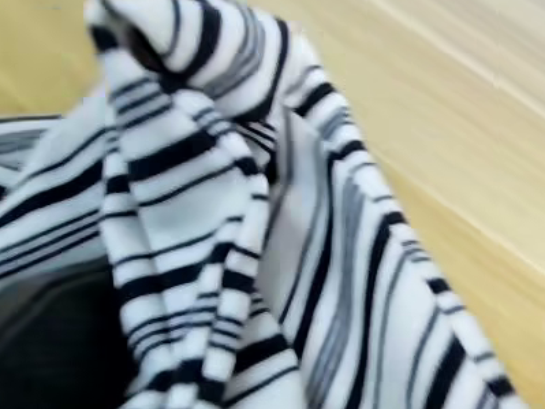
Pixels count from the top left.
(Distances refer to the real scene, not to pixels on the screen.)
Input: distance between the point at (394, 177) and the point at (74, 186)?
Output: around 4.1 inches
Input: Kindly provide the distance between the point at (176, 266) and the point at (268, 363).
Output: around 1.0 inches
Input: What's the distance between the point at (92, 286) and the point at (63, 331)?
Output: around 0.3 inches
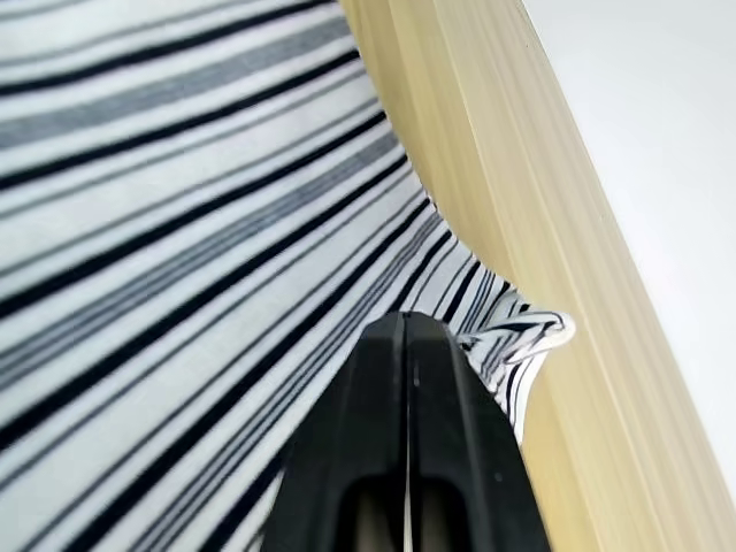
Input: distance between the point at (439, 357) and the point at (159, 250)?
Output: around 3.1 inches
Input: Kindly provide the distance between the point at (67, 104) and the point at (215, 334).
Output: around 3.8 inches
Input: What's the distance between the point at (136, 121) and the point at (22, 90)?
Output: around 1.3 inches
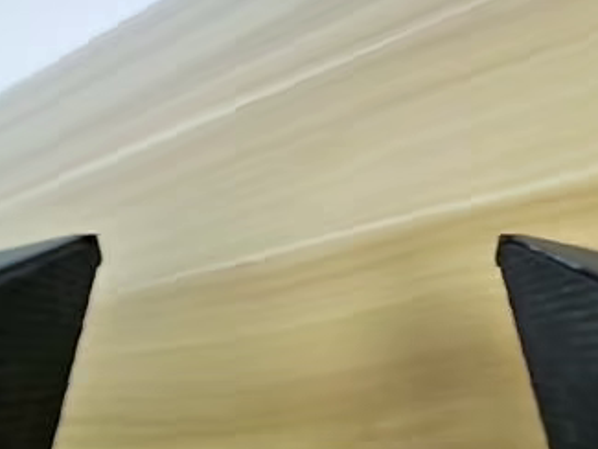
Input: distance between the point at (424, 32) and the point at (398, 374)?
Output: around 6.5 inches
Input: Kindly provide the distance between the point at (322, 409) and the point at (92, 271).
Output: around 2.5 inches
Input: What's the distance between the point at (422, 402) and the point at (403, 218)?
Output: around 2.3 inches
